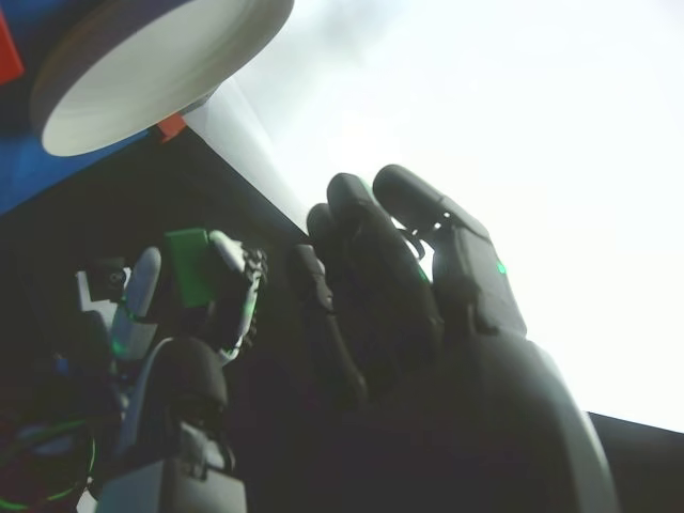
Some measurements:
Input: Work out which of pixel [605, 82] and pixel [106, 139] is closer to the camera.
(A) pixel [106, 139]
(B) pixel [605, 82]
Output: (A) pixel [106, 139]
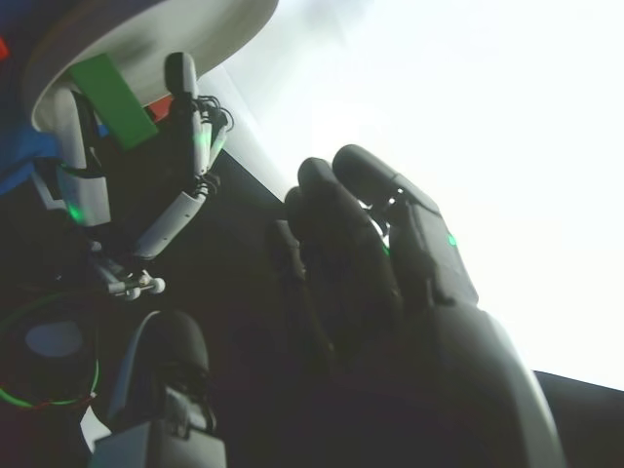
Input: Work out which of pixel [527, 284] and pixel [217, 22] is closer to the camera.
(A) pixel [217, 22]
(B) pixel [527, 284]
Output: (A) pixel [217, 22]
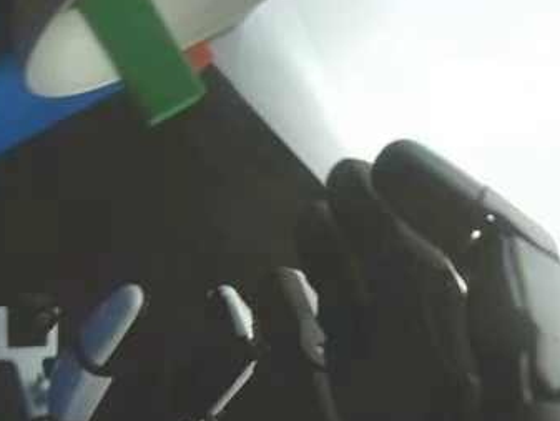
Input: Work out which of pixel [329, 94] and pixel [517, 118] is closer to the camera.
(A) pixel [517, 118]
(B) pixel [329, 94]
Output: (A) pixel [517, 118]
